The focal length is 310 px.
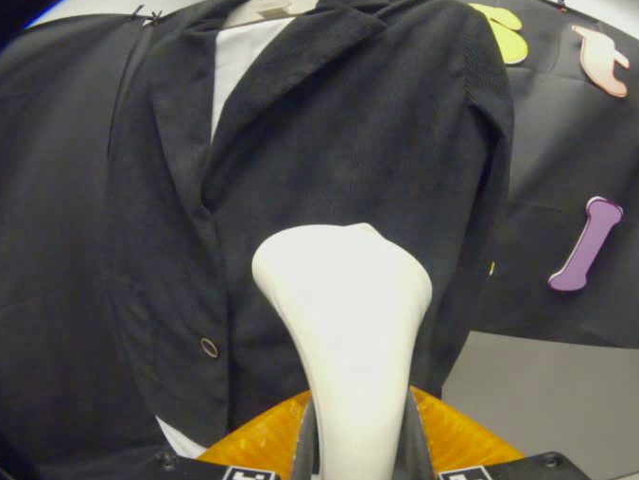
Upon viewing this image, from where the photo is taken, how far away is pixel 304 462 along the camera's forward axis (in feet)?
0.234

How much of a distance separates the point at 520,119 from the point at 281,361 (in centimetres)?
69.5

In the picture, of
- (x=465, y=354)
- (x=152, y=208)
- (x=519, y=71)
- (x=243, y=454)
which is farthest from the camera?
(x=519, y=71)

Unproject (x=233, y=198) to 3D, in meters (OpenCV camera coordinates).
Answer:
(-0.066, -0.037, 0.223)

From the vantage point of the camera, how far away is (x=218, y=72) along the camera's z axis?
0.240 m

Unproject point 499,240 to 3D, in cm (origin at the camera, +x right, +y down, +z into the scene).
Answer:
(41.0, -0.9, 61.4)

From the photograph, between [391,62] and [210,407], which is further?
[210,407]

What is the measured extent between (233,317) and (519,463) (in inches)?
8.69

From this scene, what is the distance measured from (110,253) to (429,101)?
33.5 centimetres

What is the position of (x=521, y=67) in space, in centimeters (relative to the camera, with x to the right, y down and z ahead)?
(43.2, -48.6, 47.2)

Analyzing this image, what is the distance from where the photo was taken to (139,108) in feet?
0.812

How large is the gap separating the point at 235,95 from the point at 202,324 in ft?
0.697

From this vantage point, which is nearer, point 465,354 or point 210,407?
point 210,407

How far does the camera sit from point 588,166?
486 mm

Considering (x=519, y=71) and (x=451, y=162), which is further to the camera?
(x=519, y=71)

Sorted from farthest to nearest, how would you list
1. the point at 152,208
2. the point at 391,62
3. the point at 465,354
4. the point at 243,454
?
the point at 465,354 → the point at 152,208 → the point at 391,62 → the point at 243,454

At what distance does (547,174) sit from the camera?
1.744ft

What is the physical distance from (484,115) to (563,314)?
30.82 inches

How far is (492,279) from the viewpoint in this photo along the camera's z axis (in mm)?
651

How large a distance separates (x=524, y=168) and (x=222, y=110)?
0.625m

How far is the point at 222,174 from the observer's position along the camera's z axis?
0.220 metres

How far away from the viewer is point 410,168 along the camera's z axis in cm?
20.9

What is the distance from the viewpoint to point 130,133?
251mm
